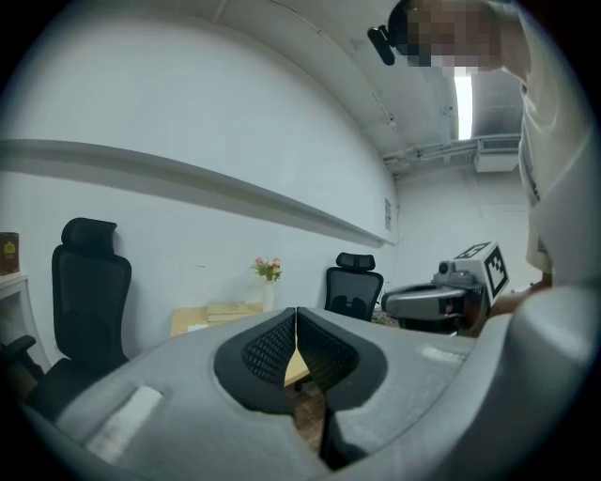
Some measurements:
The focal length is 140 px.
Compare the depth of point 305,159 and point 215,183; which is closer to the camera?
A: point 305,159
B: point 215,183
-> B
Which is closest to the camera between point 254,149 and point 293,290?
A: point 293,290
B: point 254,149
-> B
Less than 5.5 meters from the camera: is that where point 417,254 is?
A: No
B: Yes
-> B
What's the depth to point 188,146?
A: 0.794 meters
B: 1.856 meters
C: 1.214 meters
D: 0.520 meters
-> D
